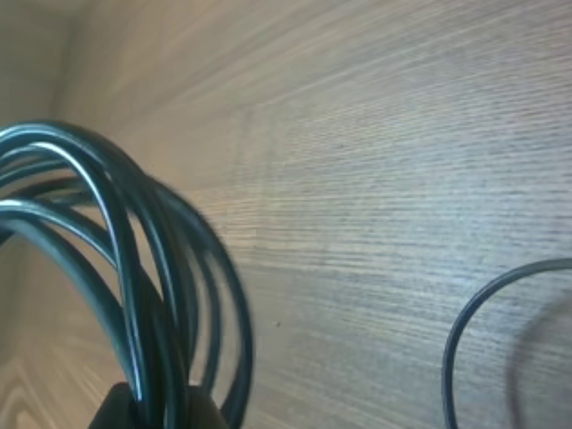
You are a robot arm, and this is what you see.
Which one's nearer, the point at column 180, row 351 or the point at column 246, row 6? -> the point at column 180, row 351
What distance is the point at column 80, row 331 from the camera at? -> 0.577 m
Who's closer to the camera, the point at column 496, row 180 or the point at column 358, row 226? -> the point at column 496, row 180
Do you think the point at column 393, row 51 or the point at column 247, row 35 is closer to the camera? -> the point at column 393, row 51
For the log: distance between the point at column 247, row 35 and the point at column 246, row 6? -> 0.029 m
